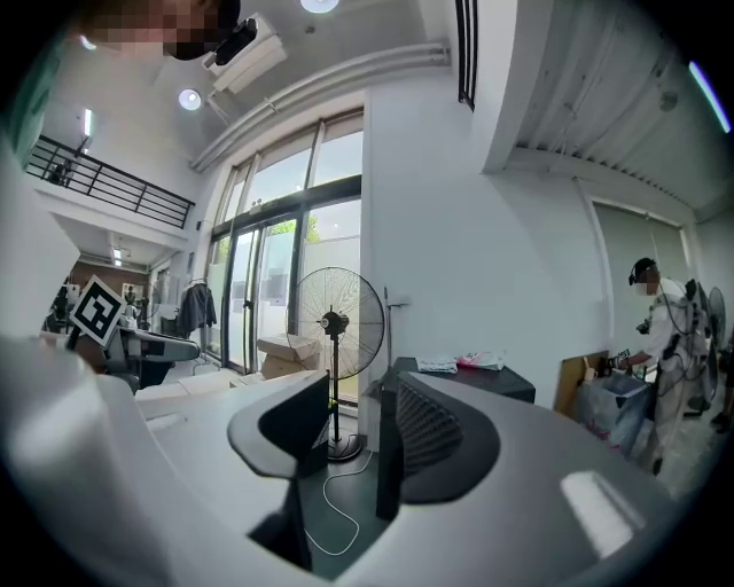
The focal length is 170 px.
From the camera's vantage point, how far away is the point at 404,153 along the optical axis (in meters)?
1.496

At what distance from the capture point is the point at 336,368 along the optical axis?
1.218 m

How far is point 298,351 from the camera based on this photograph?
1.361 m

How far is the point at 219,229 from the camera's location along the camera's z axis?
9.416ft

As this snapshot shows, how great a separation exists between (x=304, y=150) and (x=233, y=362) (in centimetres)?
373.9

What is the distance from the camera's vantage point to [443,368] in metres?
0.740

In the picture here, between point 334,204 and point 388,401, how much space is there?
7.035ft

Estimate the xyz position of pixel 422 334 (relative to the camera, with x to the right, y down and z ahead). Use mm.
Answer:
(464, 373, 1270)

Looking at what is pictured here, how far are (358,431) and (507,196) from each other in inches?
96.48

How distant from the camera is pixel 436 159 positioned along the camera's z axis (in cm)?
138.4

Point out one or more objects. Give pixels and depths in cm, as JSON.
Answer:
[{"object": "washing machine", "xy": [482, 384], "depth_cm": 53.8}]

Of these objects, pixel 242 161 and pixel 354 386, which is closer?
pixel 354 386

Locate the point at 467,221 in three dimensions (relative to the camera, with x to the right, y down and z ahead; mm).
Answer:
(862, -527, 1251)

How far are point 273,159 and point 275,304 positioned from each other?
284.0cm

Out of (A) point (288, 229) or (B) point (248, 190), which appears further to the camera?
(B) point (248, 190)

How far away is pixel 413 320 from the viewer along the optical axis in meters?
1.306

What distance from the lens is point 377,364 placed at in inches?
52.04

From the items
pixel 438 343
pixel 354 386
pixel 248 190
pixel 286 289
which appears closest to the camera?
pixel 438 343
